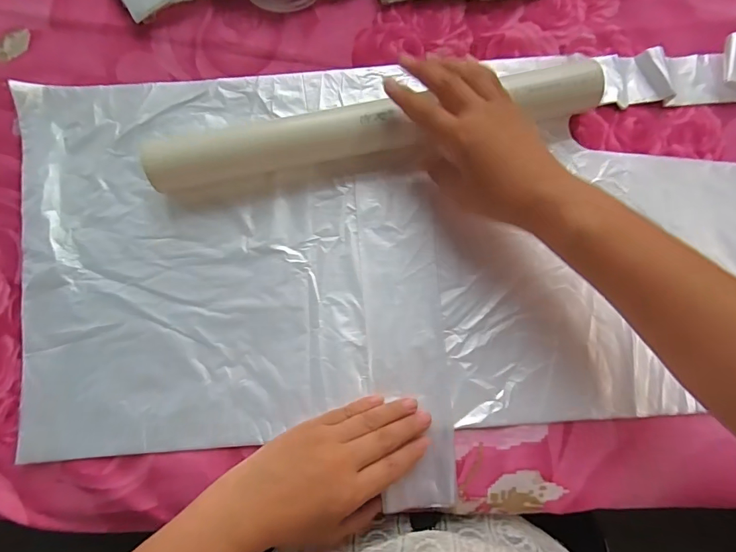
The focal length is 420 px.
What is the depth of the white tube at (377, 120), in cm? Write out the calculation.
Edge pixels: (145, 176), (606, 88)
Physical size ≈ 36.3 cm
Size in pixels = √((606 - 145)² + (176 - 88)²) = 469 px
Distance = focal length × physical size / size in pixels = 420 × 36.3 / 469 = 32.5 cm
